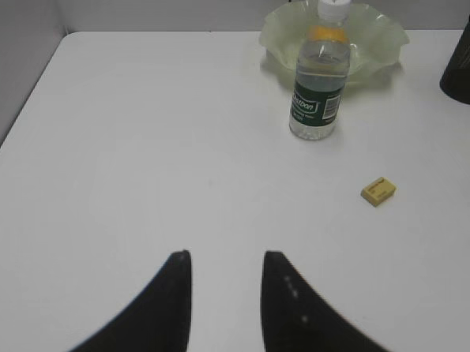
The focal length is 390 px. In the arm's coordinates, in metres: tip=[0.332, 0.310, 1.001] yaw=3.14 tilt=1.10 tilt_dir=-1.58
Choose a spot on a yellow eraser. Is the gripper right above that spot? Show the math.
Yellow eraser: at (381, 189)
Going straight down, the gripper lands: below the picture
Gap right in the picture ≈ 0.180 m
Gap up in the picture ≈ 0.220 m
Picture right, in the arm's axes = (cos(yaw), sin(yaw)) = (cos(3.14), sin(3.14)) = (-1.000, 0.002)
Picture up, in the arm's axes = (-sin(yaw), cos(yaw)) = (-0.002, -1.000)
Move = gap right * picture right + gap up * picture up = 0.180 * (-1.000, 0.002) + 0.220 * (-0.002, -1.000) = (-0.180, -0.220) m
Goal = tip + move = (0.332, 0.310) + (-0.180, -0.220) = (0.152, 0.090) m
Distance to move = sqrt((-0.180)^2 + (-0.220)^2) = 0.284 m
Lined up (within 0.02 m)? 0.284 >= 0.02, so no
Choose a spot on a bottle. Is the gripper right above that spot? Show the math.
Bottle: at (323, 63)
Going straight down, the gripper lands: below the picture
Gap right in the picture ≈ 0.113 m
Gap up in the picture ≈ 0.320 m
Picture right, in the arm's axes = (cos(yaw), sin(yaw)) = (cos(3.14), sin(3.14)) = (-1.000, 0.002)
Picture up, in the arm's axes = (-sin(yaw), cos(yaw)) = (-0.002, -1.000)
Move = gap right * picture right + gap up * picture up = 0.113 * (-1.000, 0.002) + 0.320 * (-0.002, -1.000) = (-0.114, -0.320) m
Goal = tip + move = (0.332, 0.310) + (-0.114, -0.320) = (0.218, -0.010) m
Distance to move = sqrt((-0.114)^2 + (-0.320)^2) = 0.340 m
Lined up (within 0.02 m)? 0.340 >= 0.02, so no
